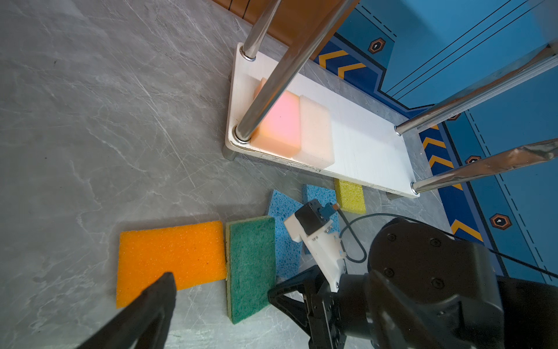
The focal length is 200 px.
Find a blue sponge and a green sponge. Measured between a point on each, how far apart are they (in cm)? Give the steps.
Blue sponge: pixel (283, 206), depth ≈ 33.9 cm
Green sponge: pixel (248, 234), depth ≈ 27.8 cm
Gap in the image plane ≈ 6.0 cm
Depth gap = 33.9 - 27.8 = 6.1 cm
Straight-line distance = √(gap in the image plane² + depth gap²) = √(6.0² + 6.1²) = 8.6 cm
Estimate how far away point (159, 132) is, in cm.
29.1
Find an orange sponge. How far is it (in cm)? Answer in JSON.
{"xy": [184, 250], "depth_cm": 24.0}
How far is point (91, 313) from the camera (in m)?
0.20
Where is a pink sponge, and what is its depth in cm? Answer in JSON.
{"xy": [276, 137], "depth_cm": 27.5}
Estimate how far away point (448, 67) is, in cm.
64.0
